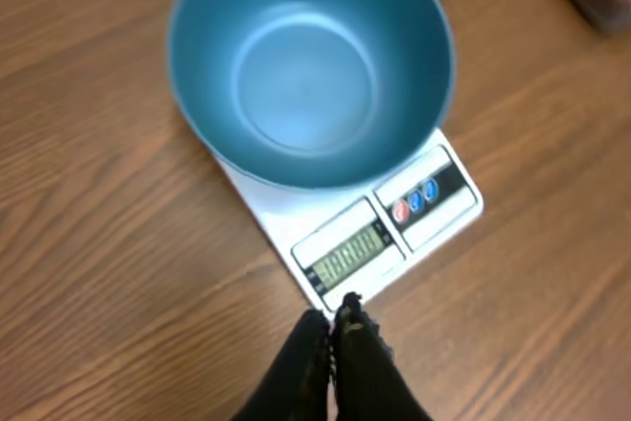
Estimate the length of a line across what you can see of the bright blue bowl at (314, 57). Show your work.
Real size ≈ 16.6 cm
Opposite edges: (169, 54), (452, 54)
Size in pixels = 452 - 169 = 283 px
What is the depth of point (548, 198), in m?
0.385
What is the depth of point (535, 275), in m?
0.370
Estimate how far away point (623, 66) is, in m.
0.425
